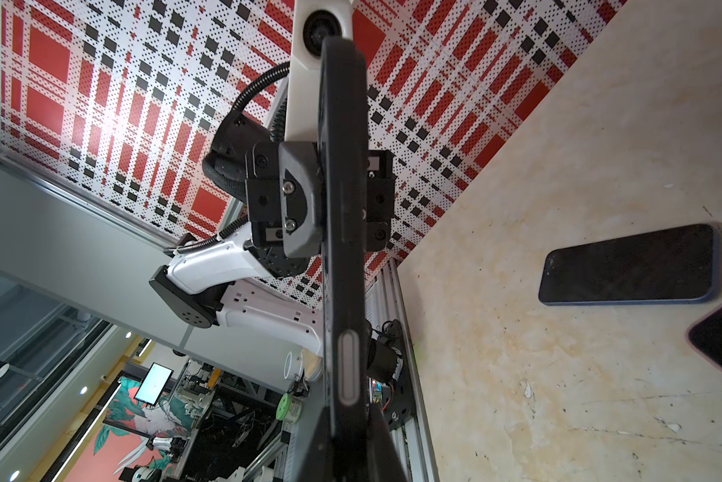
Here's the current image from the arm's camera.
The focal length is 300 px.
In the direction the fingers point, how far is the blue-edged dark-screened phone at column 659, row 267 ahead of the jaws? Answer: 177 millimetres
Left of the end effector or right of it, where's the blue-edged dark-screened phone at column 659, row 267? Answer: right
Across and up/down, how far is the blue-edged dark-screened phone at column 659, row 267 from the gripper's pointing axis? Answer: right: 296 millimetres and down: 45 millimetres
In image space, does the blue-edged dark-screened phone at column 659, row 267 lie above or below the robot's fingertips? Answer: above
